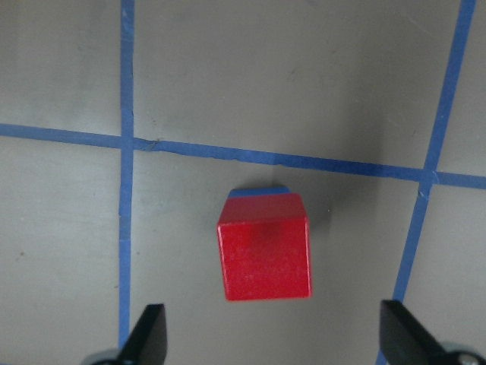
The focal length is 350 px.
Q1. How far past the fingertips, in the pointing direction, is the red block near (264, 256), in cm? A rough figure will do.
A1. 3 cm

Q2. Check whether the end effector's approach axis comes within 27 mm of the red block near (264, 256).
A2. Yes

